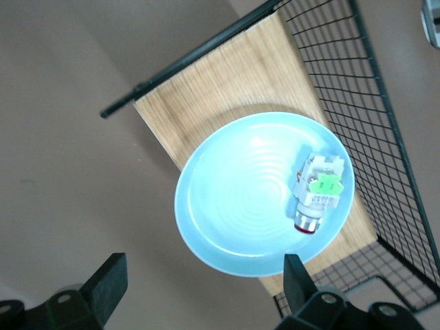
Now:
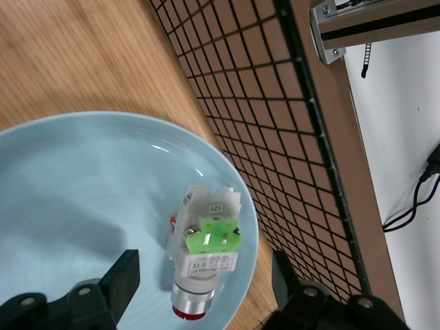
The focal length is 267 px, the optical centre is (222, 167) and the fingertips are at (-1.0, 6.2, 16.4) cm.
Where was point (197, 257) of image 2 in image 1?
[315, 195]
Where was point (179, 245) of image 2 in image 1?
[303, 188]
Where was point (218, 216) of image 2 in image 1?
[329, 173]
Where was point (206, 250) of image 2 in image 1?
[320, 192]
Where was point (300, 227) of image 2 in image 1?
[383, 182]
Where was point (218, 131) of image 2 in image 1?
[331, 120]
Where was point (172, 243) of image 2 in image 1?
[298, 187]
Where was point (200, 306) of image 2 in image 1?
[312, 226]
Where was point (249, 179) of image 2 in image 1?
[351, 151]
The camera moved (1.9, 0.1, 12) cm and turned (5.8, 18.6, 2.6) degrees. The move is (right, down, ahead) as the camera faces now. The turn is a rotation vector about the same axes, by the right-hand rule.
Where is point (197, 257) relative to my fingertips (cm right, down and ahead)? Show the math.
In image 1: (315, 195)
Lens distortion: small
Without the rotation = (315, 195) rotated by (-5.8, -18.6, -2.6) degrees = (227, 218)
Parallax in y = 218 − 257 = -39 px
Pixels from centre = 218 − 167 = 51 px
Depth = (focal length × move down − pixels from centre × move ahead) ÷ parallax = (267 × 0.1 − 51 × 12) ÷ (-39) = (26.7 − 612) ÷ (-39) = -585.3 ÷ (-39) = 15.0 cm
Right of the camera = (x − centre x) × depth ÷ focal length = (197 − 222) × 15.0 ÷ 267 = -1.4 cm
Down from the camera = (y − centre y) × depth ÷ focal length = (257 − 167) × 15.0 ÷ 267 = 5.1 cm
From the fingertips = (right, down, depth) − fingertips = (-1.4, 5.1, 15.0) − (-1.0, 6.2, 16.4) = (-0.4, -1.1, -1.4) cm
Would closing now pinch that exact spot? maybe
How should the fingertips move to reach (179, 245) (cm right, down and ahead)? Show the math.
In image 1: (303, 188)
Lens distortion: small
Without the rotation = (303, 188) rotated by (-5.8, -18.6, -2.6) degrees = (216, 213)
Parallax in x = 216 − 179 = 37 px
Pixels from centre = 216 − 222 = -6 px
Depth = (focal length × move right − pixels from centre × move ahead) ÷ parallax = (267 × 1.9 − (-6) × 12) ÷ 37 = (507.3 − (-72)) ÷ 37 = 579.3 ÷ 37 = 15.7 cm
Right of the camera = (x − centre x) × depth ÷ focal length = (179 − 222) × 15.7 ÷ 267 = -2.5 cm
Down from the camera = (y − centre y) × depth ÷ focal length = (245 − 167) × 15.7 ÷ 267 = 4.6 cm
From the fingertips = (right, down, depth) − fingertips = (-2.5, 4.6, 15.7) − (-1.0, 6.2, 16.4) = (-1.5, -1.6, -0.7) cm
Would closing now pinch that exact spot? maybe
